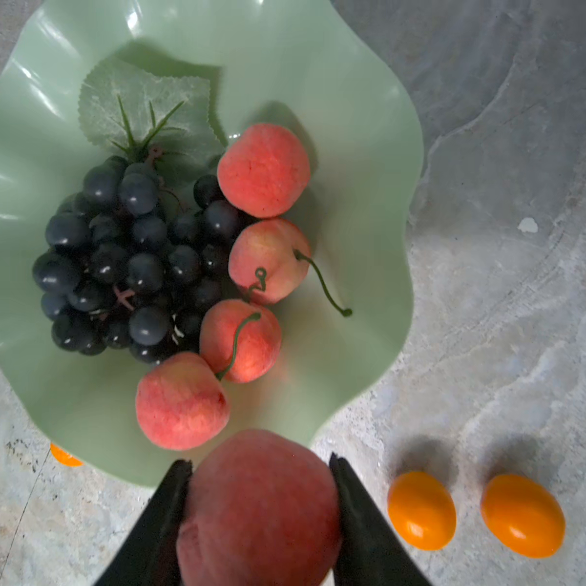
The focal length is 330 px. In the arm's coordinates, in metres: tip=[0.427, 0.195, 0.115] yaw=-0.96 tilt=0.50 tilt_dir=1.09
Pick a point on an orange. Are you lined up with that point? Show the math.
Orange: pixel (523, 515)
Where the gripper would land: (254, 476)
Error right in the image ≈ 0.106 m
Error up in the image ≈ -0.050 m
Image right, in the arm's axes = (cos(yaw), sin(yaw)) = (cos(-0.96), sin(-0.96)) = (0.574, -0.819)
Image up, in the arm's axes = (-sin(yaw), cos(yaw)) = (0.819, 0.574)
Move = error right · image right + error up · image up = 0.106 · (0.574, -0.819) + (-0.050) · (0.819, 0.574) = (0.020, -0.116) m
Goal = tip + move = (0.427, 0.195) + (0.020, -0.116) = (0.447, 0.079) m
Distance to move = √(0.020² + (-0.116)²) = 0.118 m
Lined up (within 0.02 m)? 0.118 ≥ 0.02, so no
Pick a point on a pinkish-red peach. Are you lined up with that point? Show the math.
Pinkish-red peach: pixel (181, 401)
Where the gripper would land: (254, 476)
Error right in the image ≈ -0.037 m
Error up in the image ≈ 0.008 m
Image right, in the arm's axes = (cos(yaw), sin(yaw)) = (cos(-0.96), sin(-0.96)) = (0.574, -0.819)
Image up, in the arm's axes = (-sin(yaw), cos(yaw)) = (0.819, 0.574)
Move = error right · image right + error up · image up = -0.037 · (0.574, -0.819) + 0.008 · (0.819, 0.574) = (-0.015, 0.035) m
Goal = tip + move = (0.427, 0.195) + (-0.015, 0.035) = (0.412, 0.230) m
Distance to move = √((-0.015)² + 0.035²) = 0.038 m
Lined up (within 0.02 m)? 0.038 ≥ 0.02, so no
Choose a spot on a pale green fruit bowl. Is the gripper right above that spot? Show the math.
Pale green fruit bowl: pixel (291, 70)
Where the gripper would land: (254, 476)
Error right in the image ≈ 0.003 m
Error up in the image ≈ 0.140 m
Image right, in the arm's axes = (cos(yaw), sin(yaw)) = (cos(-0.96), sin(-0.96)) = (0.574, -0.819)
Image up, in the arm's axes = (-sin(yaw), cos(yaw)) = (0.819, 0.574)
Move = error right · image right + error up · image up = 0.003 · (0.574, -0.819) + 0.140 · (0.819, 0.574) = (0.116, 0.078) m
Goal = tip + move = (0.427, 0.195) + (0.116, 0.078) = (0.543, 0.273) m
Distance to move = √(0.116² + 0.078²) = 0.140 m
Lined up (within 0.02 m)? 0.140 ≥ 0.02, so no
